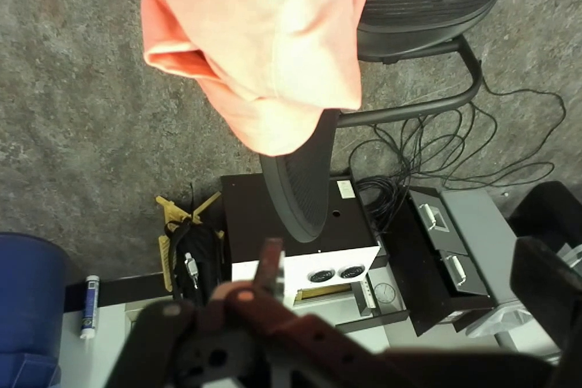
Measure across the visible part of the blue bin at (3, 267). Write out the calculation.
Actual span ≈ 57.6 cm
Edges: (4, 353), (6, 233)
Apparent span = √((6 - 4)² + (353 - 233)²) = 120 px
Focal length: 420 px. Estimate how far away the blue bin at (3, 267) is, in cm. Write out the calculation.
Depth = focal length · actual span / apparent span = 420 · 57.6 / 120 = 201.6 cm
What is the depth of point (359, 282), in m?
2.259
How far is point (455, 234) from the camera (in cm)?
230.2
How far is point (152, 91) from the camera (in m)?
1.585
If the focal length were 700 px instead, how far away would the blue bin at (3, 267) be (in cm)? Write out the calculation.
Depth = focal length · actual span / apparent span = 700 · 57.6 / 120 = 336.0 cm
